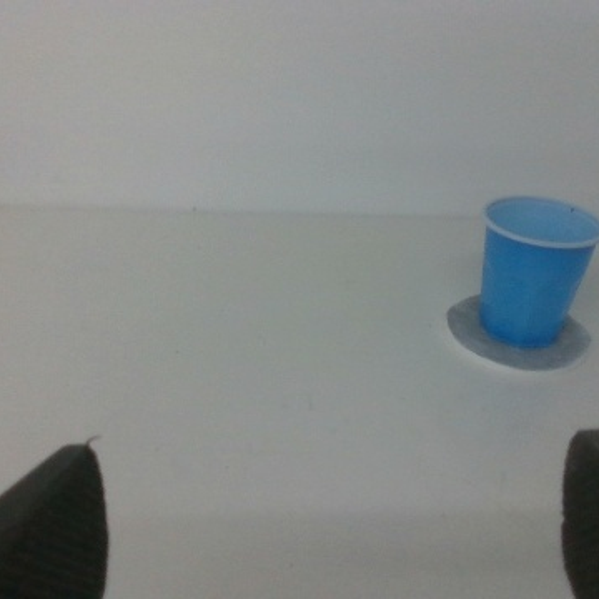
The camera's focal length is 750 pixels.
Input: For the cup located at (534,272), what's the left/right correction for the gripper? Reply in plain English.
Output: Best guess: 0.124 m right.
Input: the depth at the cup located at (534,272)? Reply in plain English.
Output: Its depth is about 0.426 m.
